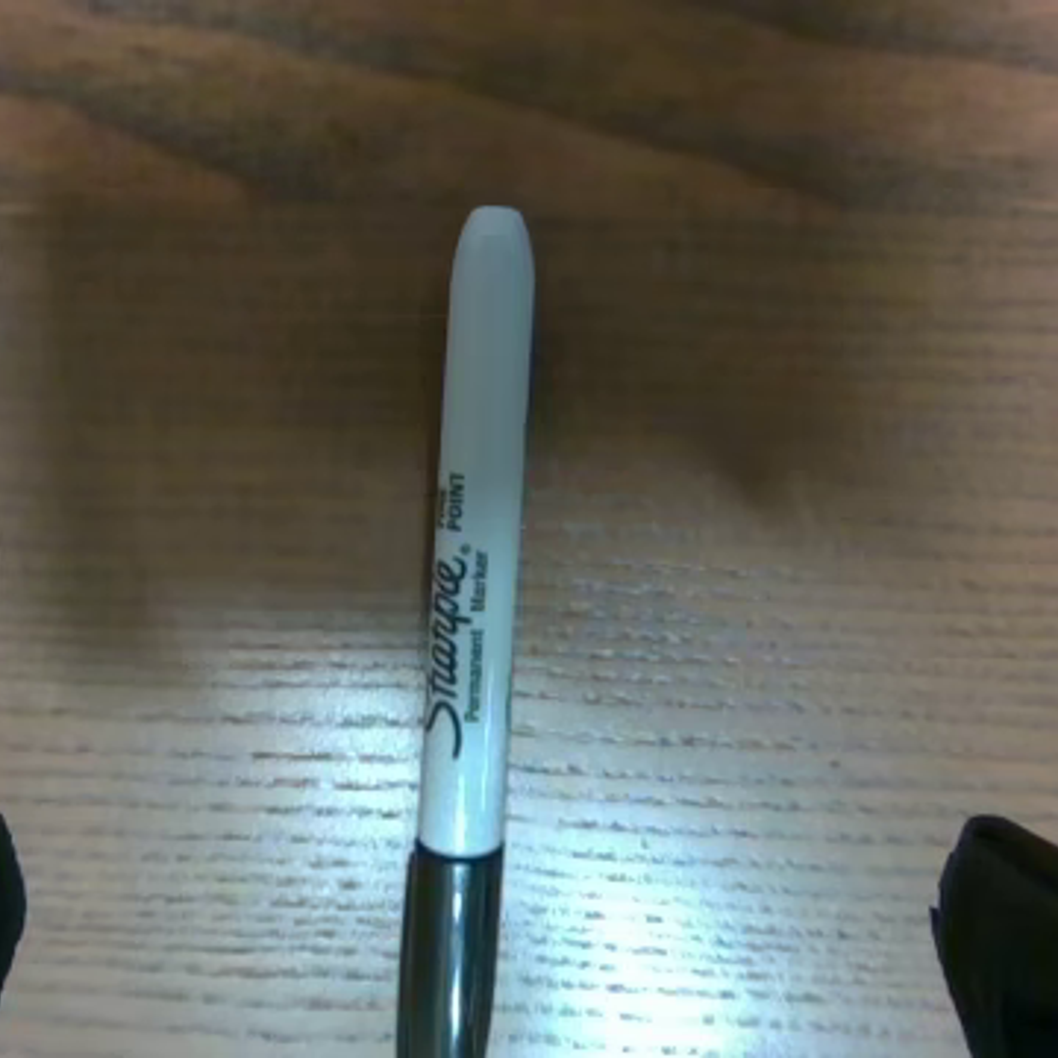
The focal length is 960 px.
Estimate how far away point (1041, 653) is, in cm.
13.9
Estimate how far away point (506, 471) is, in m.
0.125
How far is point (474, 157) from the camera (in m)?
0.128
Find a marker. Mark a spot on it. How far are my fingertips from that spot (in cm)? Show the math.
Where the fingertips would meet: at (461, 869), depth ≈ 9.5 cm
Marker: at (454, 877), depth ≈ 13.4 cm
Ahead = object depth - fingertip depth = 13.4 - 9.5 = 3.9 cm
Right of the fingertips ≈ -0.1 cm
Down from the fingertips ≈ 1.5 cm
Distance = √(ahead² + right² + down²) = √(3.9² + (-0.1)² + 1.5²) = 4.2 cm
